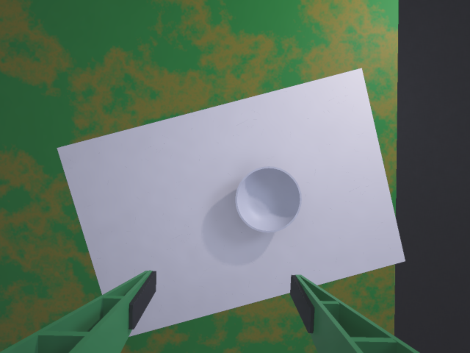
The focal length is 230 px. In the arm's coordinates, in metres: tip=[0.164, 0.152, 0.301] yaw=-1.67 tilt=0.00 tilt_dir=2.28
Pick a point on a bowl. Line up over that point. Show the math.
Bowl: pixel (268, 199)
Spot straight below the gripper: (227, 197)
Error right in the image ≈ 0.071 m
Error up in the image ≈ -0.001 m
Image right, in the arm's axes = (cos(yaw), sin(yaw)) = (cos(-1.67), sin(-1.67)) = (-0.099, -0.995)
Image up, in the arm's axes = (-sin(yaw), cos(yaw)) = (0.995, -0.099)
Move = error right × image right + error up × image up = 0.071 × (-0.099, -0.995) + (-0.001) × (0.995, -0.099) = (-0.008, -0.071) m
Target = tip + move = (0.164, 0.152) + (-0.008, -0.071) = (0.156, 0.081) m
Length of the move = √((-0.008)² + (-0.071)²) = 0.071 m
Lined up already (within 0.02 m)? 0.071 ≥ 0.02, so no
